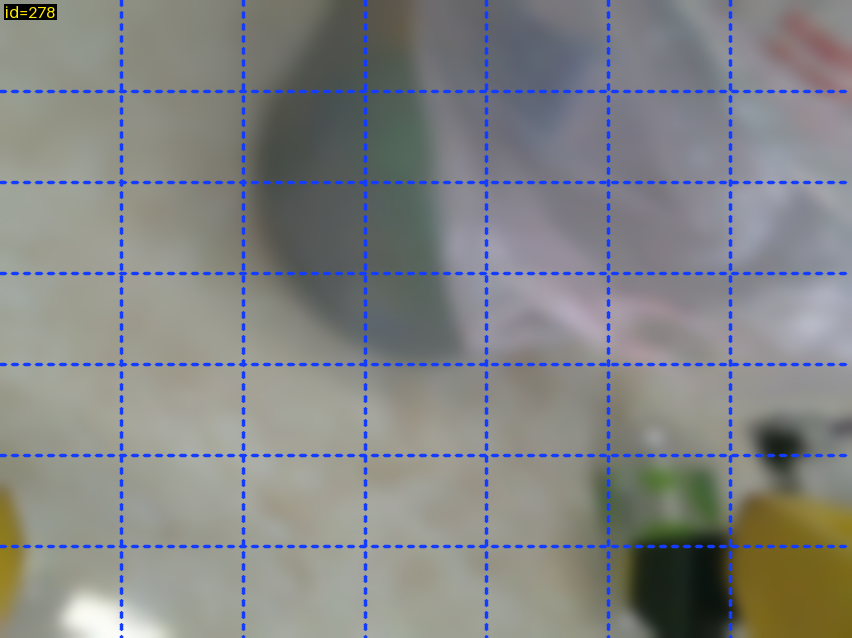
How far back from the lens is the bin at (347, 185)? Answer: 31.8 centimeters.
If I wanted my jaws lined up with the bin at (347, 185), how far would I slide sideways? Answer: 1.2 centimeters to the left.
